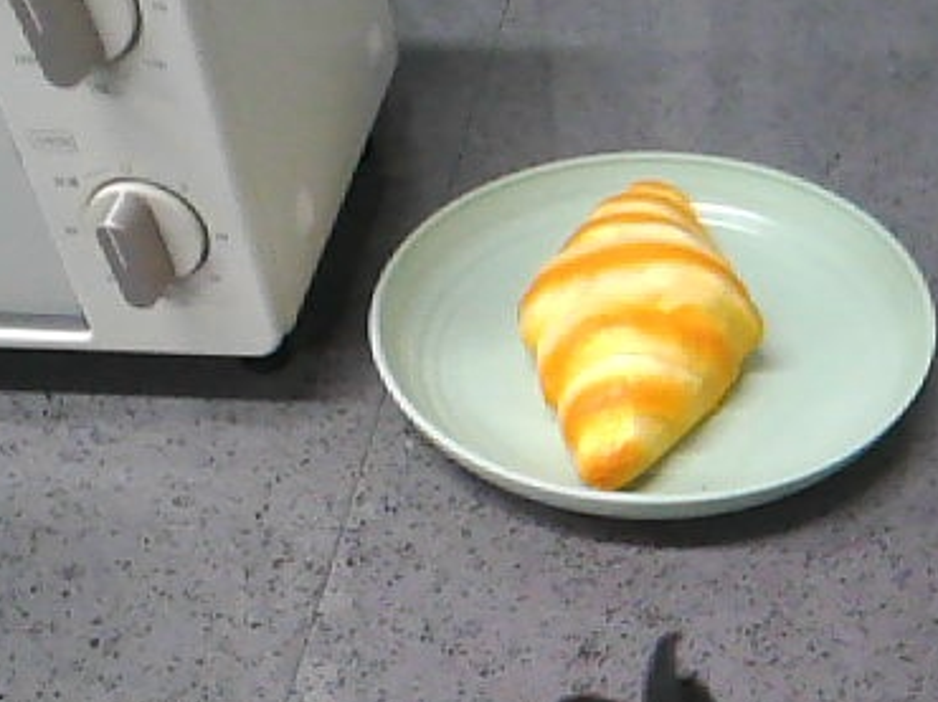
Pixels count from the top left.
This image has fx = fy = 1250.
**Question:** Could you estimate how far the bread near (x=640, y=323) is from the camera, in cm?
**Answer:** 40.1 cm

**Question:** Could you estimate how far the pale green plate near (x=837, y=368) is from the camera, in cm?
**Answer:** 44.1 cm

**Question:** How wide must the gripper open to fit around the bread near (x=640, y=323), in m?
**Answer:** 0.074 m

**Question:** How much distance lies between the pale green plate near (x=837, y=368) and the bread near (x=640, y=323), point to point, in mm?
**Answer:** 82 mm

